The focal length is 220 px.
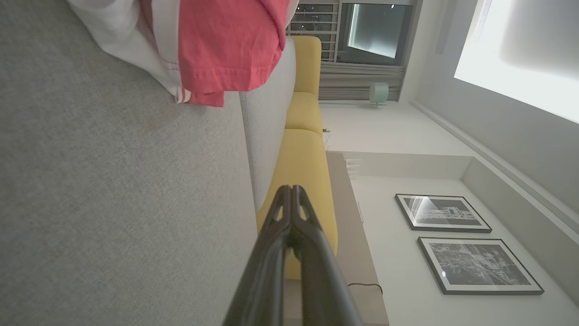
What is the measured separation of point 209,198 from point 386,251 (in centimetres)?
152.4

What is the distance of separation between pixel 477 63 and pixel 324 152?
2.180 metres

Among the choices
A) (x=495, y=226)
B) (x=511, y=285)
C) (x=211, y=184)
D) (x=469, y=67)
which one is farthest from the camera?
(x=469, y=67)

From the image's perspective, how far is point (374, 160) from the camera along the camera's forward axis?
6.891 feet

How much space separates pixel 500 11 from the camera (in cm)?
200.3

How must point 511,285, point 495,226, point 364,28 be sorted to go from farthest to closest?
point 364,28
point 495,226
point 511,285

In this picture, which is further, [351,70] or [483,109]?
[351,70]

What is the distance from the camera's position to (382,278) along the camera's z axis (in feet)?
4.282

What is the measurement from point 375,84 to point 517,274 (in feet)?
8.154

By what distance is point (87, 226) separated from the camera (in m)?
0.132

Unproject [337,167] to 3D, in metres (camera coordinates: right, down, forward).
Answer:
(0.401, 0.089, 1.808)

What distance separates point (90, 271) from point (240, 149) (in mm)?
299

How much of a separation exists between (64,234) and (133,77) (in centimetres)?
10.9

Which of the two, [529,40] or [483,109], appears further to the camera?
[483,109]

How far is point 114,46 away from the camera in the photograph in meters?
0.133

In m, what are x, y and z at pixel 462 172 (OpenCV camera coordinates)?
(1.748, 0.161, 2.189)

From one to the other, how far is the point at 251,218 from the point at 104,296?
391 mm

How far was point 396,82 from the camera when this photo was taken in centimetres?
326.9

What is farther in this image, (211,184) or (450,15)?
(450,15)

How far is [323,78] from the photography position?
10.686 ft

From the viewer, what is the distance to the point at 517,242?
1567mm

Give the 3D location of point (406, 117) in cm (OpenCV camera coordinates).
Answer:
(157.5, -52.2, 293.2)

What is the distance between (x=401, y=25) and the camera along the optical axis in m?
3.037
